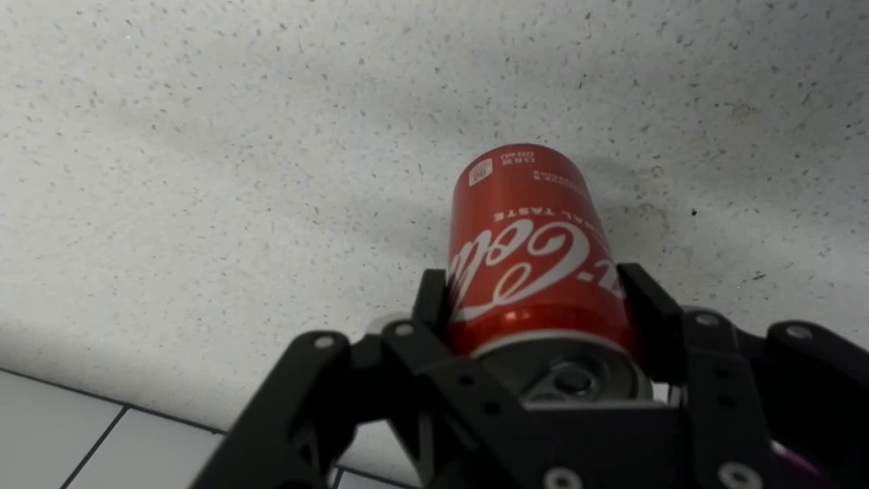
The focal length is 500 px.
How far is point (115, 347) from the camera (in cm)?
40.5
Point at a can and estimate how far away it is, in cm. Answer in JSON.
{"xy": [538, 310], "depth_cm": 12.8}
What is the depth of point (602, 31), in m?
0.209
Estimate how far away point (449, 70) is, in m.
0.230
